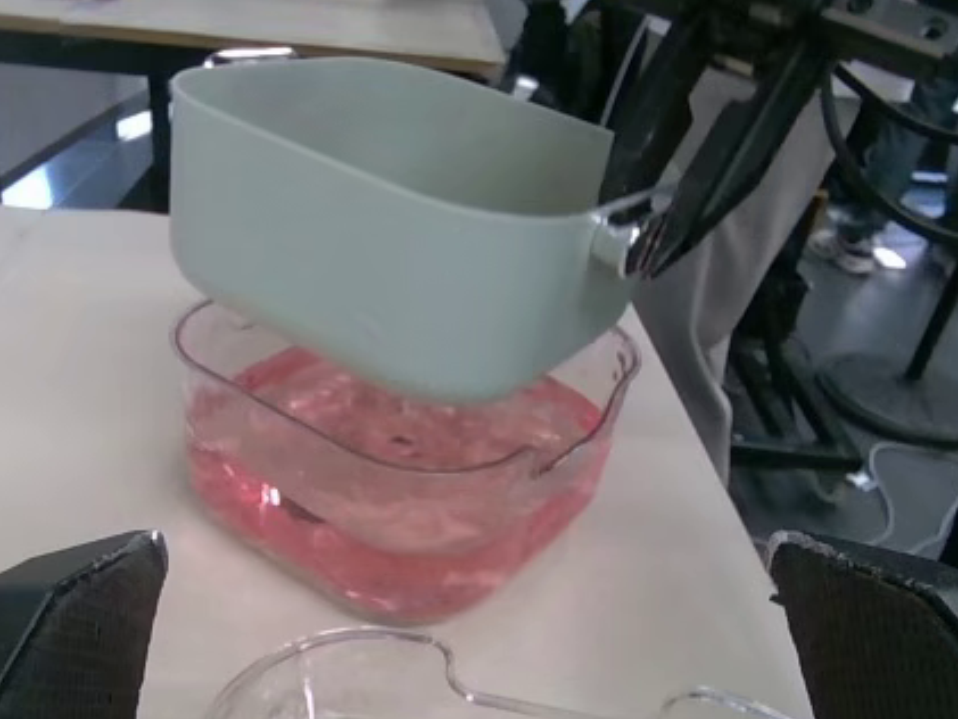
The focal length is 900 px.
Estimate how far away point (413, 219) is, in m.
0.247
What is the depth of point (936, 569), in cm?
7.9
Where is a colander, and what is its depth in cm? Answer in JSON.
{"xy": [390, 228], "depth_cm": 25.2}
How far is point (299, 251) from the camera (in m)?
0.275
